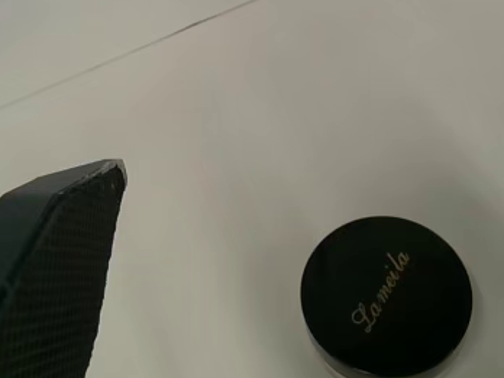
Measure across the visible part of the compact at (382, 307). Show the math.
Real size ≈ 4.8 cm
Endpoints: (303, 307), (471, 307)
Apparent size = 471 − 303 = 168 px
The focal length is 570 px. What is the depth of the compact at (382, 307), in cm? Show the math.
Distance from the camera = focal length × real size / apparent size = 570 × 4.8 / 168 = 16.3 cm
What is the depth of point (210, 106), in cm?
25.8
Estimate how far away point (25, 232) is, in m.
0.067
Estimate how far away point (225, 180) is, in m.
0.229
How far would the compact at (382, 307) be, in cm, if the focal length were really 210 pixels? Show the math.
Distance from the camera = focal length × real size / apparent size = 210 × 4.8 / 168 = 6.0 cm
